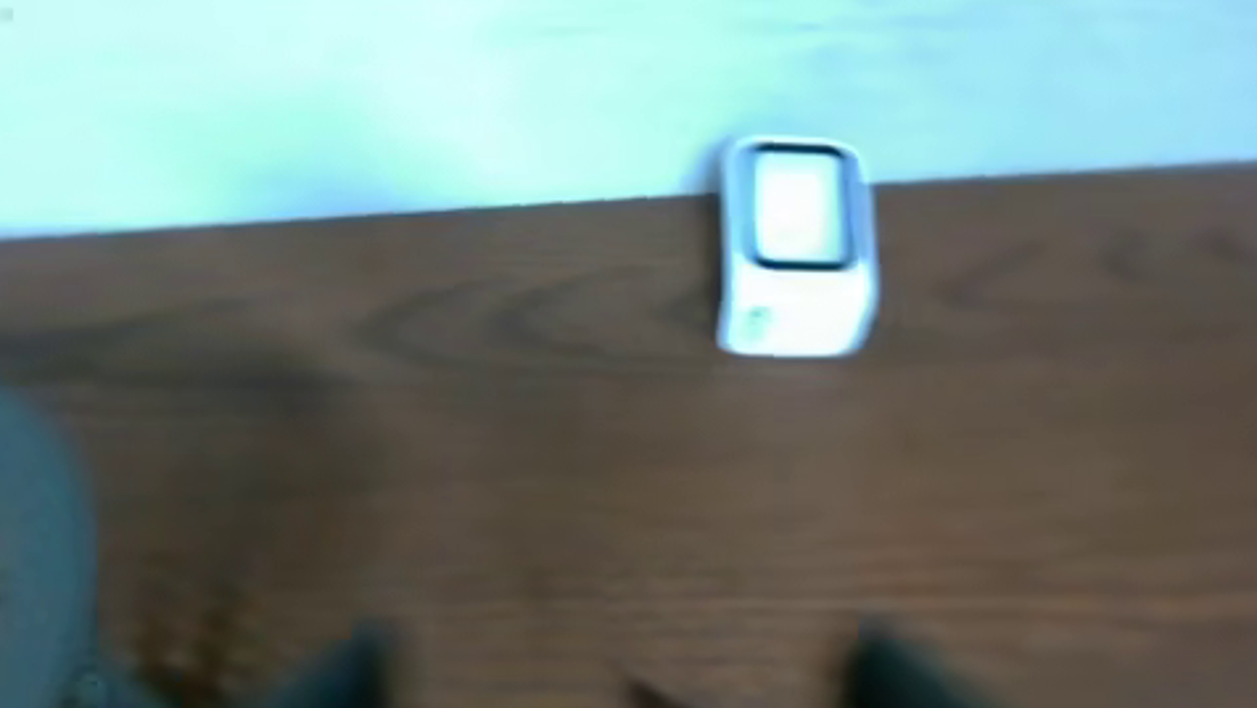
So how long's the scanner at pixel (798, 247)?
A: 563 mm
B: 135 mm
C: 1151 mm
D: 276 mm
B
Width across the scanner at pixel (798, 247), please.
A: 93 mm
B: 52 mm
A
